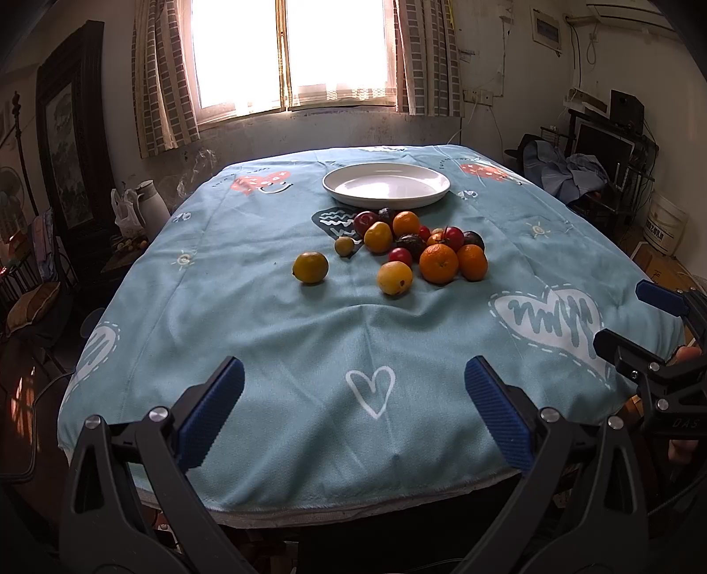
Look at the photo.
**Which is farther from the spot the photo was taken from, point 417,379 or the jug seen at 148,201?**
The jug seen at 148,201.

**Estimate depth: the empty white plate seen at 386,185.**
~54.9 centimetres.

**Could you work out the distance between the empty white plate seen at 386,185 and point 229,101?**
~108.4 centimetres.

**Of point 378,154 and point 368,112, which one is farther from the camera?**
Point 368,112.

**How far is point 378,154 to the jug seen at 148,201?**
~90.5 centimetres.

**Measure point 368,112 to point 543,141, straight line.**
~91.8 centimetres.

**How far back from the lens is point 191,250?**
~38.5 centimetres.

